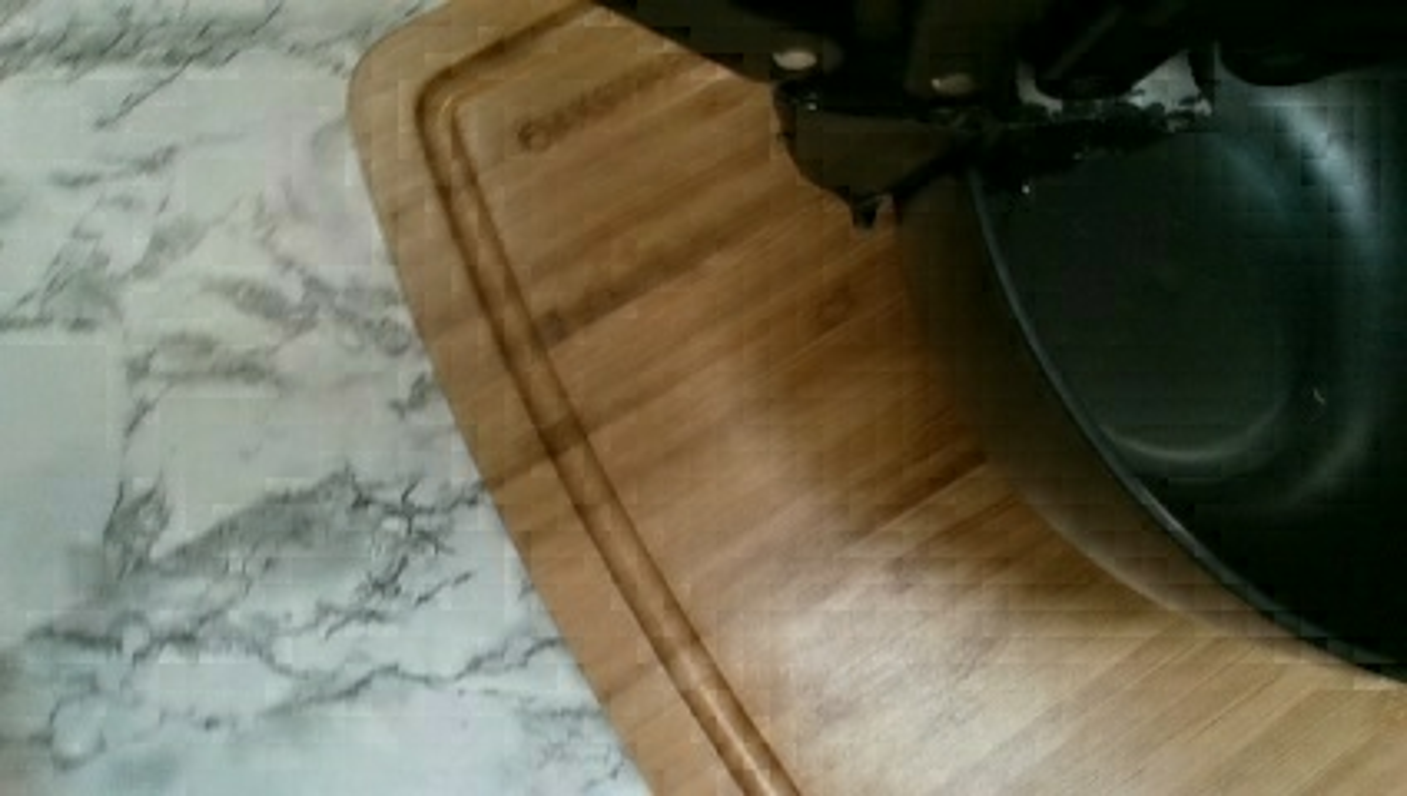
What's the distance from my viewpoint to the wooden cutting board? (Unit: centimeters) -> Approx. 23.0 cm
